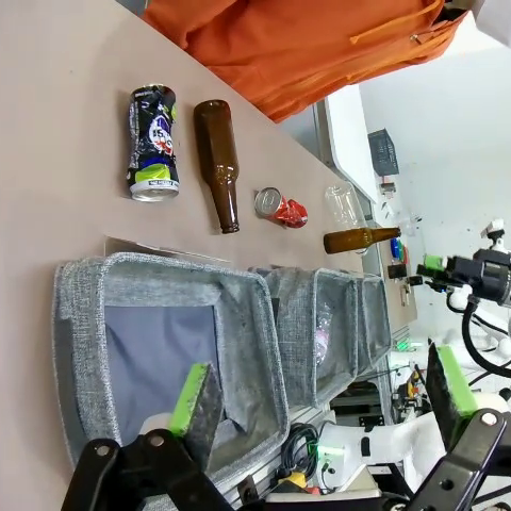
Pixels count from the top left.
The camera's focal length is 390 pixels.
If I tell a helper to swap the black can at (152, 172) with the crushed red can at (273, 207), in which direction would they carry the crushed red can at (273, 207) across the image, left or right?
=> Left.
Which has fewer pixel columns between it and the image's right edge: the black can at (152, 172) or the crushed red can at (273, 207)?
=> The crushed red can.
